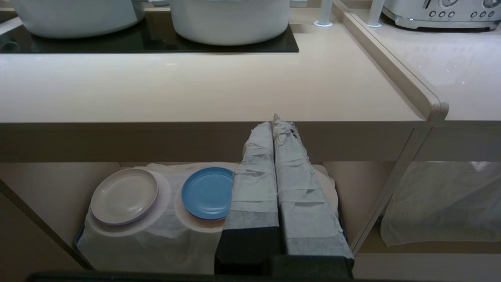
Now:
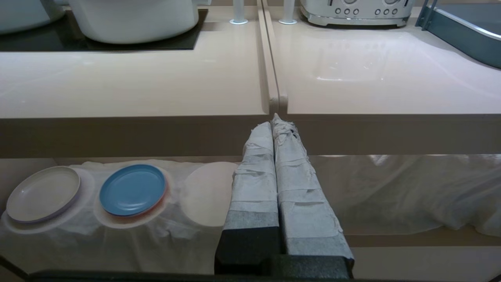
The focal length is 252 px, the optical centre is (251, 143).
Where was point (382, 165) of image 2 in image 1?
[482, 170]
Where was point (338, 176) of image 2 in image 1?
[434, 181]
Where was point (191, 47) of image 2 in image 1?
[297, 50]
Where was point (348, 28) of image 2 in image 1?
[439, 31]
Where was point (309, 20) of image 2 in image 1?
[396, 23]
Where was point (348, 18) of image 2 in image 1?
[442, 21]
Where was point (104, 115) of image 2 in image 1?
[259, 120]
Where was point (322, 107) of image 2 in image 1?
[474, 113]
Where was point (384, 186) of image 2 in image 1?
[477, 191]
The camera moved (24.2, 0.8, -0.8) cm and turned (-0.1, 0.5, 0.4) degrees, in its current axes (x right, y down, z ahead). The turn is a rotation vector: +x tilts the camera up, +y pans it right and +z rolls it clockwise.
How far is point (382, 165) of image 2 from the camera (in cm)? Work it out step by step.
Same point in image 1: (482, 170)
Lens distortion: small
Without the rotation = (482, 170) rotated by (0.1, -0.5, -0.4) degrees = (478, 168)
Disparity in x = 478 - 382 = 96 px
Pixels from centre = 478 - 251 = 227 px
Depth = (focal length * move right - pixels from centre * move ahead) / disparity = (252 * 24.2 - 227 * (-0.8)) / 96 = (6098.4 - (-181.6)) / 96 = 6280 / 96 = 65.4 cm
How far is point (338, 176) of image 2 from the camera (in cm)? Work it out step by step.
Same point in image 1: (434, 181)
Lens distortion: small
Without the rotation = (434, 181) rotated by (0.1, -0.5, -0.4) degrees = (431, 179)
Disparity in x = 431 - 338 = 93 px
Pixels from centre = 431 - 251 = 180 px
Depth = (focal length * move right - pixels from centre * move ahead) / disparity = (252 * 24.2 - 180 * (-0.8)) / 93 = (6098.4 - (-144)) / 93 = 6242.4 / 93 = 67.1 cm
